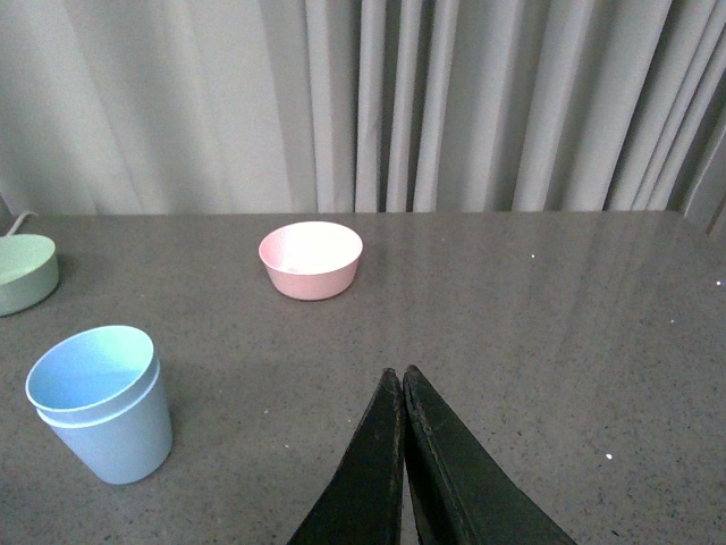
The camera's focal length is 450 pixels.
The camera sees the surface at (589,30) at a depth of 56 centimeters.
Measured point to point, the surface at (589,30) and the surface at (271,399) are 58 centimeters apart.
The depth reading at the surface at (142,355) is 33 centimeters.
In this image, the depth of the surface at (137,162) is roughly 66 centimeters.
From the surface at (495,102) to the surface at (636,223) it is 29 centimeters.
